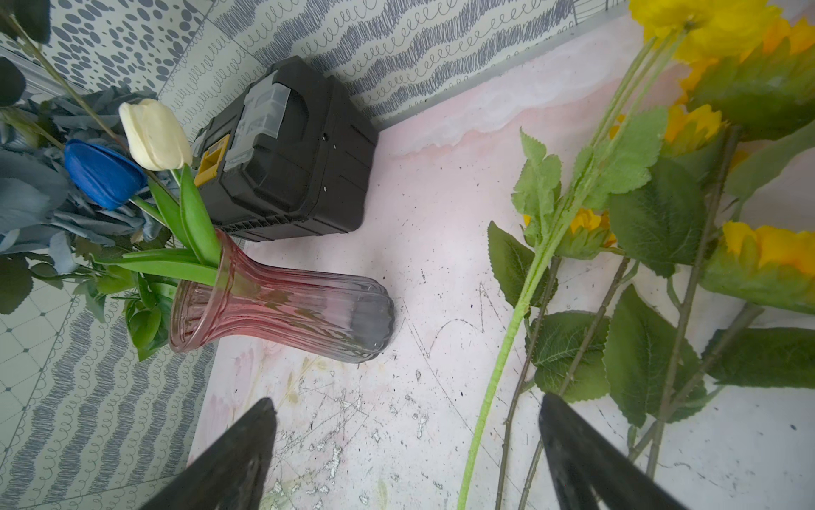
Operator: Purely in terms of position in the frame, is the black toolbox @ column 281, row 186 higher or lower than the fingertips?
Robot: higher
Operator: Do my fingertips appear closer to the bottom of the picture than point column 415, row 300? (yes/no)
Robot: yes
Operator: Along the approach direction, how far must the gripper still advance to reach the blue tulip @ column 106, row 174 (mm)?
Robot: 130
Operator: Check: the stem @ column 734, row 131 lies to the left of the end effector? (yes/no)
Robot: no
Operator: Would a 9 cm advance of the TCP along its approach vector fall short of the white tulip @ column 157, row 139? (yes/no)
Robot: yes
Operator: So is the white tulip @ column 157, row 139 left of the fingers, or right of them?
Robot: left
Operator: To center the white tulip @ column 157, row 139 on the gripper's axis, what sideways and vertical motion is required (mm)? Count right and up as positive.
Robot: (-169, 64)
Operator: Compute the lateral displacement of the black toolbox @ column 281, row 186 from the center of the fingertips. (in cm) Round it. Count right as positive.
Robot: -16
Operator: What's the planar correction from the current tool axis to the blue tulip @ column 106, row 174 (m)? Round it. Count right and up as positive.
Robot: (-0.20, 0.04)
